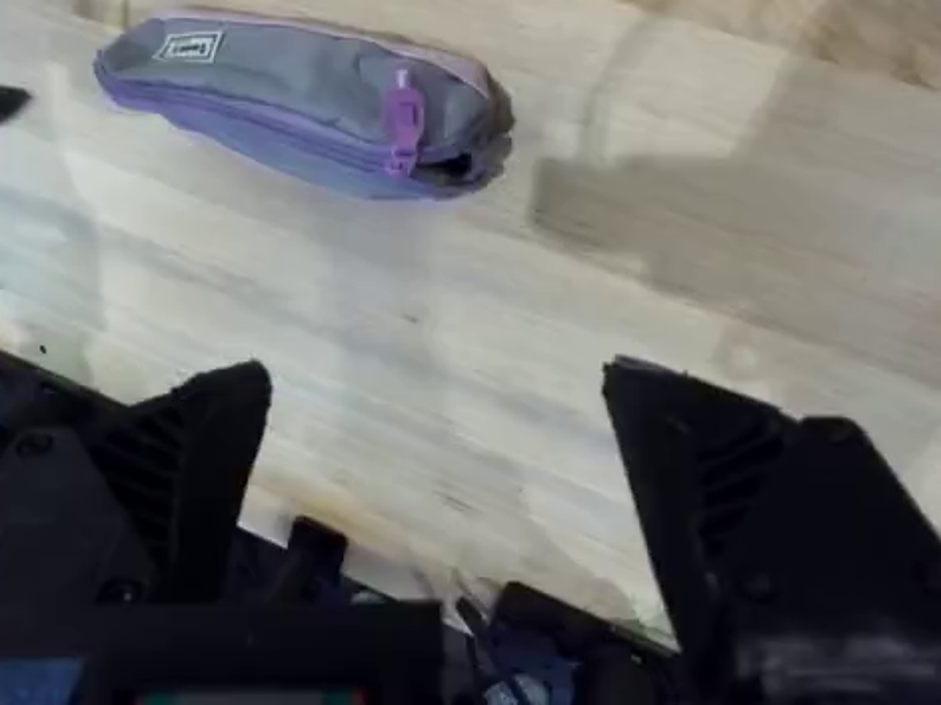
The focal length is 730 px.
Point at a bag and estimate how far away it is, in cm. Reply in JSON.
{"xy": [302, 96], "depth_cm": 35.6}
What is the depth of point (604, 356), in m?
0.44
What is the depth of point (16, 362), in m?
0.61
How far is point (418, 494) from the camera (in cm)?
53.0
